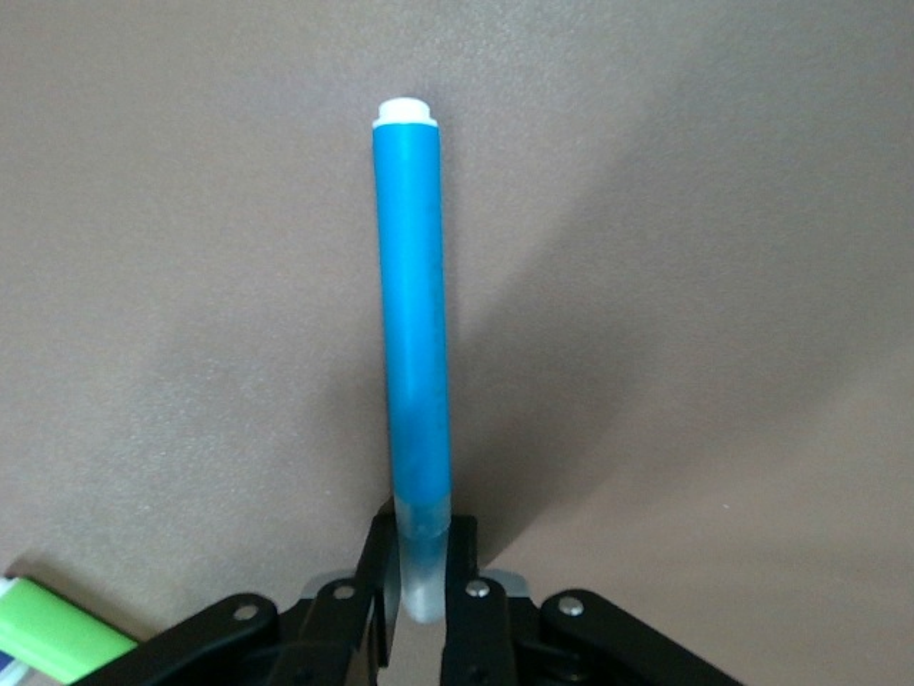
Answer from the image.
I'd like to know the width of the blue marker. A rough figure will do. 15 mm
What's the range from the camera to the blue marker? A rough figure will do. 132 mm
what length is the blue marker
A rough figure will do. 138 mm
